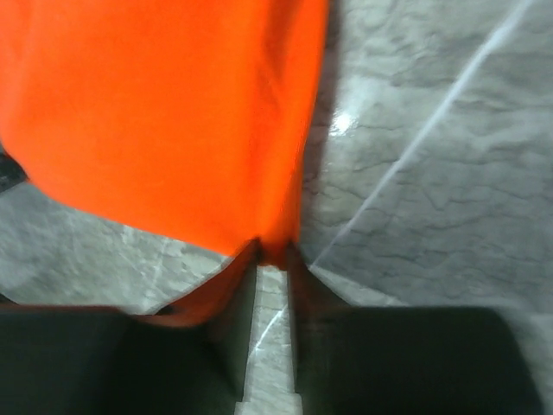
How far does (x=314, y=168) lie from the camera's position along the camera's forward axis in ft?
0.42

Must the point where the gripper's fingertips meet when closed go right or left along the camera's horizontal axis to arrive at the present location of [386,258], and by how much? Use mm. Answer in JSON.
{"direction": "right", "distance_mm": 45}

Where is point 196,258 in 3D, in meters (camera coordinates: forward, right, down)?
(0.190, -0.048, 0.029)

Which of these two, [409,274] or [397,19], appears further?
[409,274]

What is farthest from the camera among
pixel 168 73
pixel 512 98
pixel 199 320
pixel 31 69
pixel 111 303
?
pixel 111 303

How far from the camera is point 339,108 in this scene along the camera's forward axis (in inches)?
4.41

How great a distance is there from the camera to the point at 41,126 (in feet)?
0.59

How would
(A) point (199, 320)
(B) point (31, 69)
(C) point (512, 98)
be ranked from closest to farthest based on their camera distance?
1. (A) point (199, 320)
2. (C) point (512, 98)
3. (B) point (31, 69)

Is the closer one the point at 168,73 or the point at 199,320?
the point at 199,320

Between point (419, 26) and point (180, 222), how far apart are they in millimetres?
127

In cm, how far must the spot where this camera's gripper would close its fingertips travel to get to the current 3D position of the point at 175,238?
5.6

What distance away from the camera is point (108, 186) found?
0.17m

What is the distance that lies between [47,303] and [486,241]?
16.23 inches

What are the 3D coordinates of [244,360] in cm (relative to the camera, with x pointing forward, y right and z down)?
(10.0, -1.2, 4.6)

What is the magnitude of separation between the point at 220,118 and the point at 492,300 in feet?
0.39

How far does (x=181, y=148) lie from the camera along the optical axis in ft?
0.47

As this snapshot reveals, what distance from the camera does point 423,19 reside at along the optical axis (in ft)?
0.29

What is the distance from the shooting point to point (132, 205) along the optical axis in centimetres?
17.3

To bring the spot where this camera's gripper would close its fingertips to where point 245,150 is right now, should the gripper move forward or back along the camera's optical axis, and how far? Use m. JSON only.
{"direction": "back", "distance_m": 0.020}

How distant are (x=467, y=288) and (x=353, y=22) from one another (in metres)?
0.10

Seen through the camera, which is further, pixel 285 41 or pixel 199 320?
pixel 285 41

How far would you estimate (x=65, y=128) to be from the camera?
17.2 cm

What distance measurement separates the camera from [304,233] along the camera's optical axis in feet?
0.47

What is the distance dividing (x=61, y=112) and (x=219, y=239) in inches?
4.03

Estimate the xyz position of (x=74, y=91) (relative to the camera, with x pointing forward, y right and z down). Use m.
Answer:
(0.157, -0.097, -0.054)

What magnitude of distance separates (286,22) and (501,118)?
0.07 m

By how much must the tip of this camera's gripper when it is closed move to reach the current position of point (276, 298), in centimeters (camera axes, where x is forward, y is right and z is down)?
(2.4, 0.2, 2.9)
